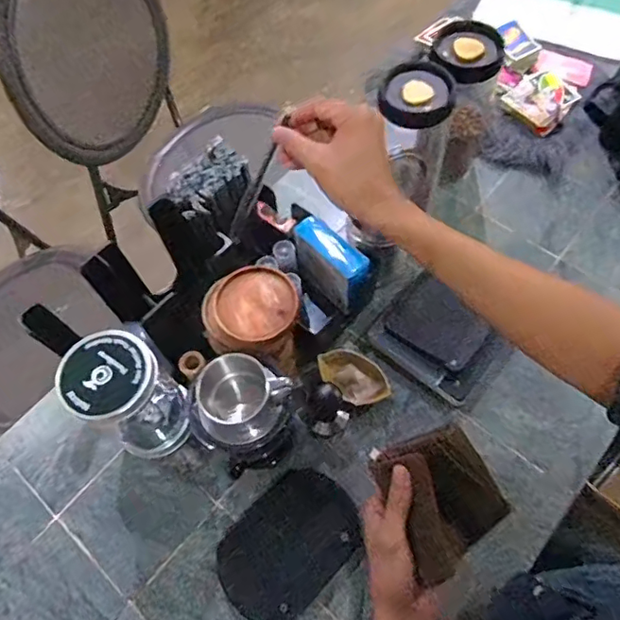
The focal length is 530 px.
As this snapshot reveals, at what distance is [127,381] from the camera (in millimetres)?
492

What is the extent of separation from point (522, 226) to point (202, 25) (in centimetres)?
191.4

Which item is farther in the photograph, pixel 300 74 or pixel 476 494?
pixel 300 74

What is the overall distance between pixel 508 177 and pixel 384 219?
48.1cm

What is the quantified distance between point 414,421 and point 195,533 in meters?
0.315

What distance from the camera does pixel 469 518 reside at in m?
0.456

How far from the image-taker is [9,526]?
2.225ft

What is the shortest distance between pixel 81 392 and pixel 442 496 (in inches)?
13.15

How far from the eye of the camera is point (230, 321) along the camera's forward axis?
594 millimetres

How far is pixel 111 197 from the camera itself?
118.8 cm

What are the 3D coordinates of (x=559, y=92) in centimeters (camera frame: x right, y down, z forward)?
(43.2, -37.8, 92.0)

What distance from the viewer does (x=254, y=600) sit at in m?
0.629

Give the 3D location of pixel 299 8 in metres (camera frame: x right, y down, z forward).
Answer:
(-0.051, -1.426, 2.508)

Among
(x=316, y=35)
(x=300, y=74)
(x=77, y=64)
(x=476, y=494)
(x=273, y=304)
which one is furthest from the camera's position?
(x=316, y=35)

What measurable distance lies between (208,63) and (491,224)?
1.854 metres

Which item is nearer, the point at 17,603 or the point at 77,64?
the point at 17,603

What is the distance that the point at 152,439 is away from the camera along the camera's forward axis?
1.992ft

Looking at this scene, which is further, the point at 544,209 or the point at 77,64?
the point at 77,64

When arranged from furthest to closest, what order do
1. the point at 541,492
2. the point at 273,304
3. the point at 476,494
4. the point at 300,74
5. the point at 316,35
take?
1. the point at 316,35
2. the point at 300,74
3. the point at 541,492
4. the point at 273,304
5. the point at 476,494

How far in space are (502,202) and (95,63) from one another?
799mm

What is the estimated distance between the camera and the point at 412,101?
0.684m

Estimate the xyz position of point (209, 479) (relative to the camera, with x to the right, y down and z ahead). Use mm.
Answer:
(-130, 220, 689)

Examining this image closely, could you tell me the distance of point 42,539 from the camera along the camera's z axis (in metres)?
0.669
